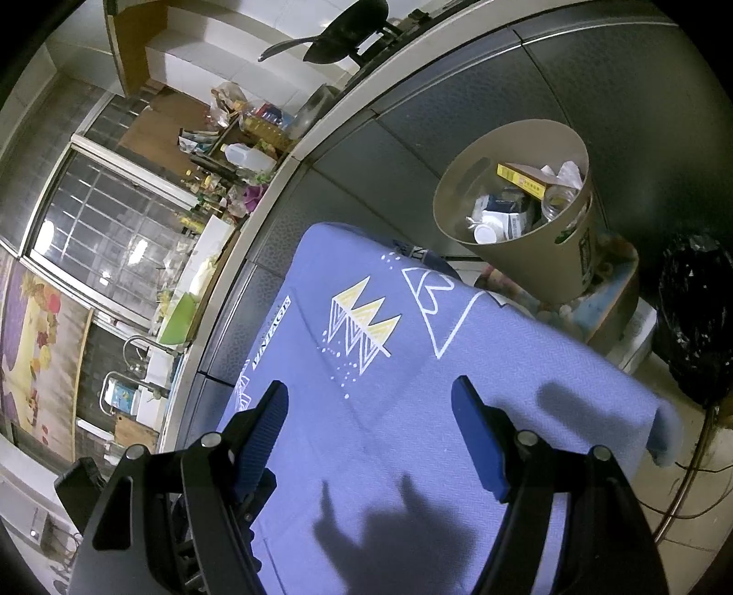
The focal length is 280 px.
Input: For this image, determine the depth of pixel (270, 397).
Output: Depth: 0.10 metres.
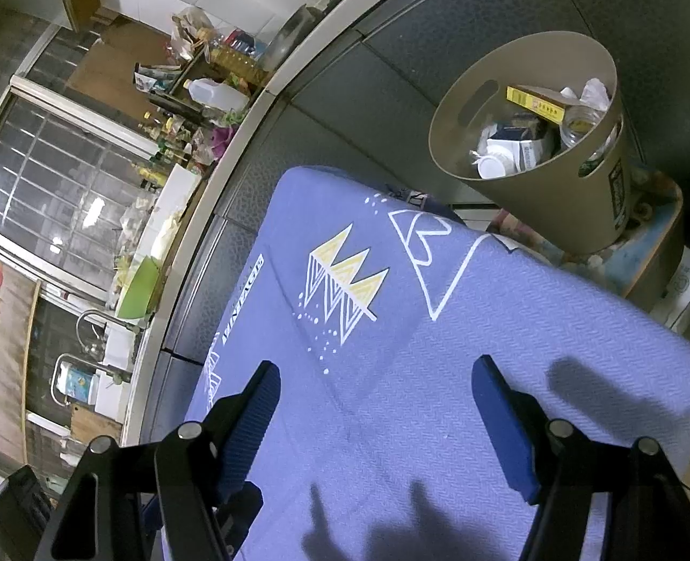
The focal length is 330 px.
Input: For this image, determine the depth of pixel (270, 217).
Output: Depth: 0.55 metres.
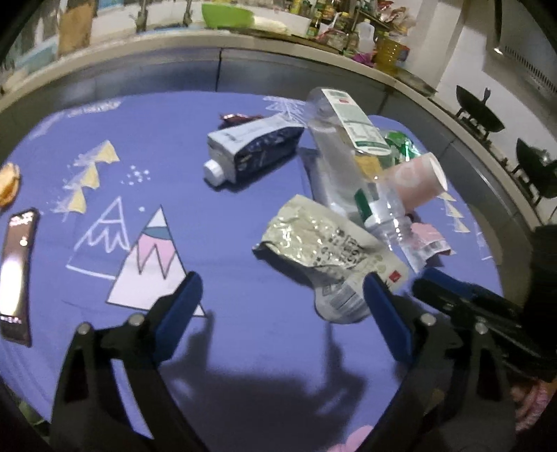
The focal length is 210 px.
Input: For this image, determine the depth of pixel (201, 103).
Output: Depth: 0.34 metres.
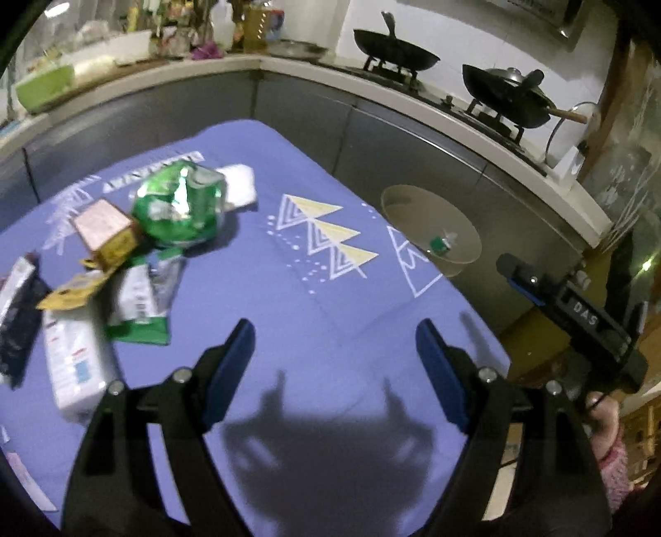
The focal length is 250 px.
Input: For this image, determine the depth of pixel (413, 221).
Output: Depth: 0.53 metres.
